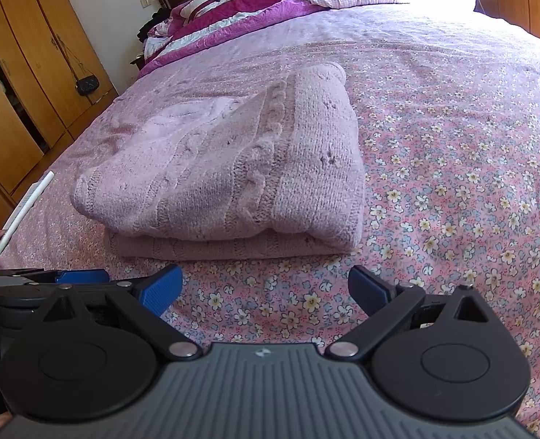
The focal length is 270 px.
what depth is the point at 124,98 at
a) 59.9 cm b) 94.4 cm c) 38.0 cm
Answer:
b)
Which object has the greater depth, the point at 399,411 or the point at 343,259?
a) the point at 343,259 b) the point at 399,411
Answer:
a)
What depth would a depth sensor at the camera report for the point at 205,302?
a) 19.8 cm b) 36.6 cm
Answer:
a)
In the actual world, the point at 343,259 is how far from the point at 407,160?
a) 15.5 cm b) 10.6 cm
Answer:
b)
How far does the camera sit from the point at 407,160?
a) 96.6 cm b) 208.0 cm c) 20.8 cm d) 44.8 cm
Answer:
c)
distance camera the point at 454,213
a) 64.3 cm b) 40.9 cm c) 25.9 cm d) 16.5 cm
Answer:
d)
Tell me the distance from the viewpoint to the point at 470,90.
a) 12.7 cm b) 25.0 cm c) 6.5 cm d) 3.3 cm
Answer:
b)
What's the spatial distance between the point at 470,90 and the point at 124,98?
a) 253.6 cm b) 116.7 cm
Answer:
b)
